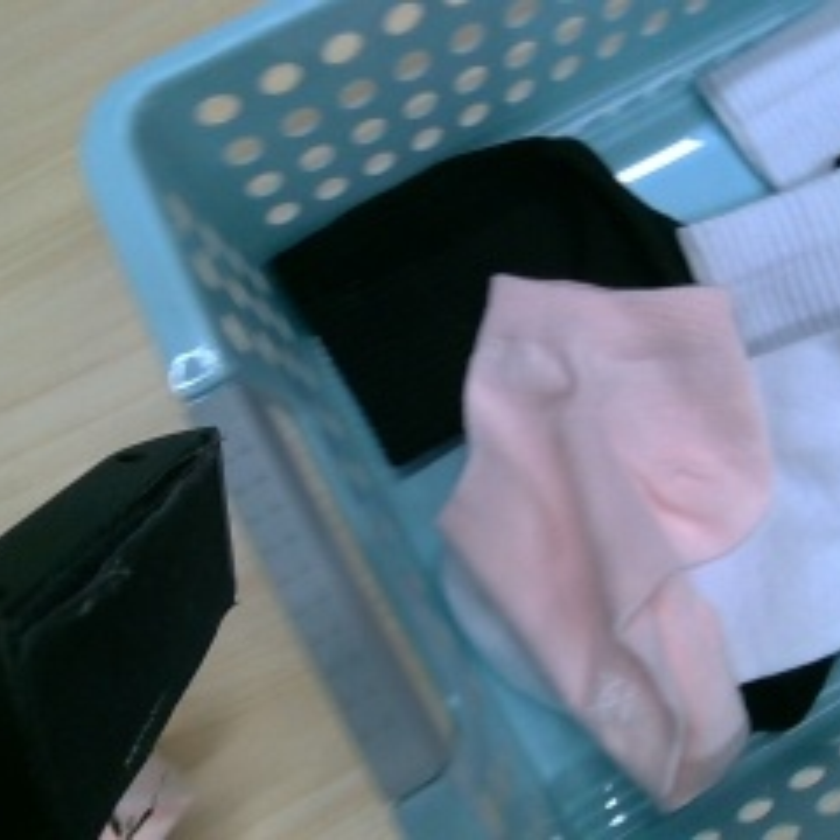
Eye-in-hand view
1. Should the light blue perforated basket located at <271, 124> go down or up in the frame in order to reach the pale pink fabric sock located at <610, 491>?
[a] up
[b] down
[b] down
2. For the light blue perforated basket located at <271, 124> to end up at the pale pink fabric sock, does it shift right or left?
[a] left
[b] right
[b] right
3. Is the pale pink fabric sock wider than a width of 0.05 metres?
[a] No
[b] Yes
[b] Yes
